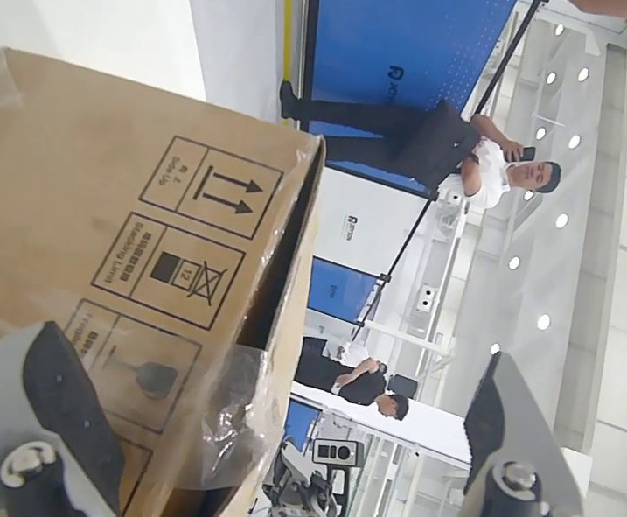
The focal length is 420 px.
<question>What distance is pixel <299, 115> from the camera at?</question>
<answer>That's 2673 mm.</answer>
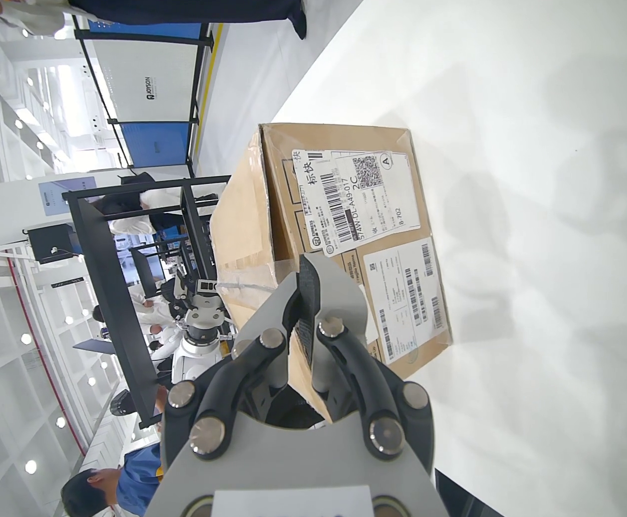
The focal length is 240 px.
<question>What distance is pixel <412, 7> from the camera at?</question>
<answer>That's 205 mm.</answer>
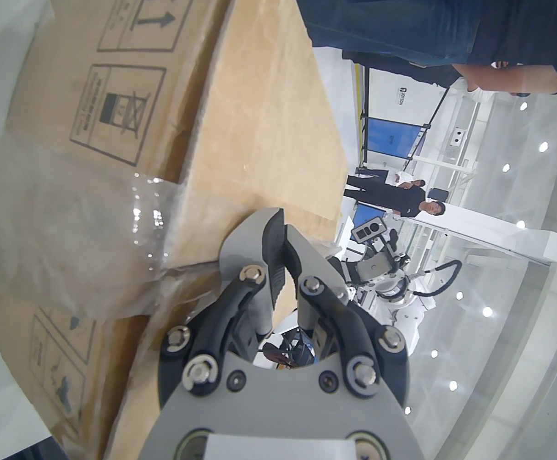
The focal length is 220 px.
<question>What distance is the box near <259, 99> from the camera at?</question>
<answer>That's 91 mm.</answer>
